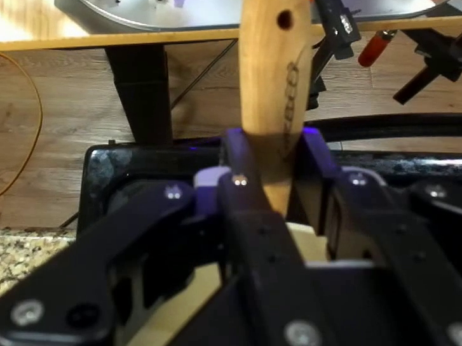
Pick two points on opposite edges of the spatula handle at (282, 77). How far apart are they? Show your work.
Real size ≈ 2.3 cm
Edges: (239, 74), (309, 80)
Size in pixels = √((309 − 239)² + (80 − 74)²) = 70 px
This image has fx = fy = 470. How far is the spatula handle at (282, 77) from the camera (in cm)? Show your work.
Depth = focal length × real size ÷ size in pixels = 470 × 2.3 ÷ 70 = 15.4 cm
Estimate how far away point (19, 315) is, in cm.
8.2
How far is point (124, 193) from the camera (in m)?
0.370
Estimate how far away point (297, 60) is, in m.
0.153
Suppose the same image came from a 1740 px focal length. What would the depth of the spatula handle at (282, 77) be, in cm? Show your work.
Depth = focal length × real size ÷ size in pixels = 1740 × 2.3 ÷ 70 = 57.2 cm
